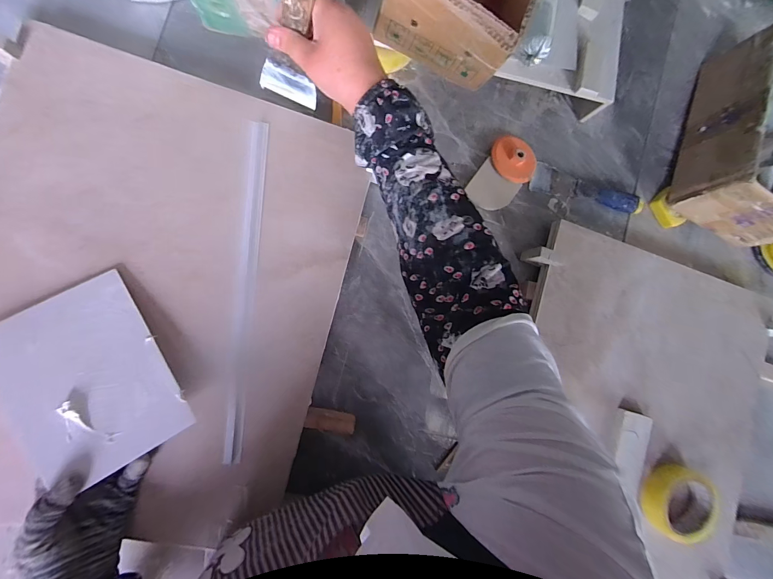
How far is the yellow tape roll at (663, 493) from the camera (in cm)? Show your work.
Opposite edges: (678, 464), (678, 543)
True size ≈ 12.1 cm
Size in the image = 543 - 464 = 79 px
Focal length ≈ 330 px
Distance from the camera = focal length · true size / size in the image = 330 · 12.1 / 79 = 50.5 cm
